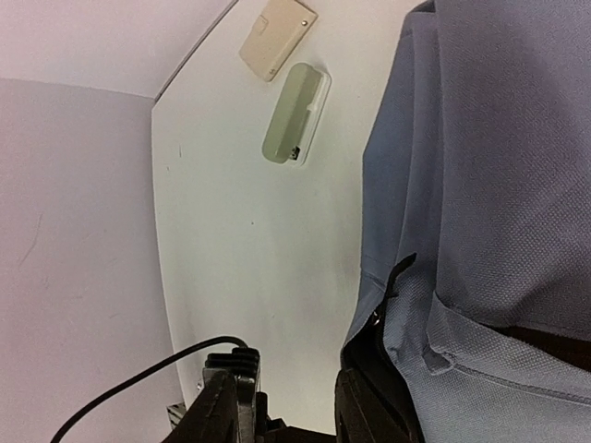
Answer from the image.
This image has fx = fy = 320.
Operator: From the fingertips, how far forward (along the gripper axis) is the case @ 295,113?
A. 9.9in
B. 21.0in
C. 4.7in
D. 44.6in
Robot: A. 9.9in
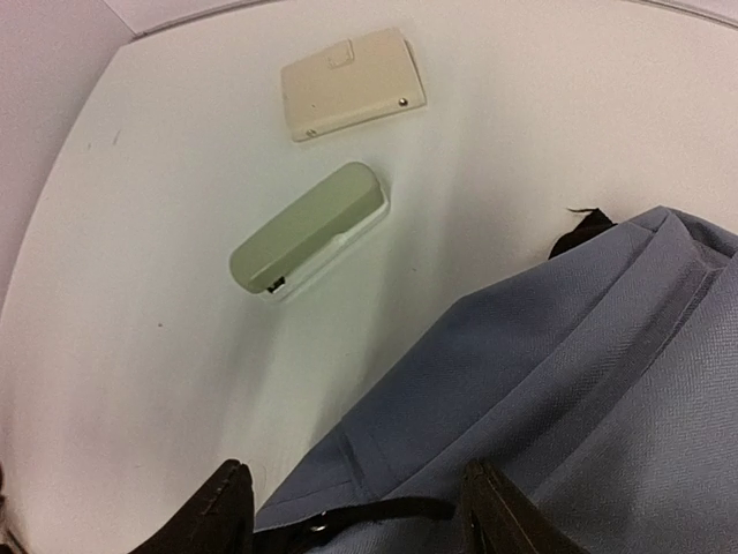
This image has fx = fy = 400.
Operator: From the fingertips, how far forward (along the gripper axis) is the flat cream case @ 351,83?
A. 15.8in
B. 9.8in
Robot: B. 9.8in
